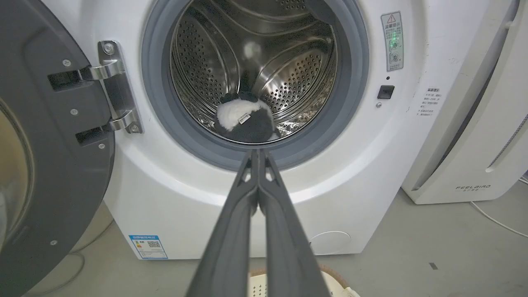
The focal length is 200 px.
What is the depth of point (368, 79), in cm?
31.5
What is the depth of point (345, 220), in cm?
46.9
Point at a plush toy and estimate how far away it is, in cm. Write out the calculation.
Position in the image: (244, 124)
Edge pixels: (215, 117), (272, 117)
Span in the image = 272 - 215 = 57 px
Real span ≈ 13.2 cm
Depth = focal length × real span / span in the image = 200 × 13.2 / 57 = 46.3 cm
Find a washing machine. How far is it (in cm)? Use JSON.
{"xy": [121, 67], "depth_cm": 28.2}
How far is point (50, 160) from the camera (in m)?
0.24
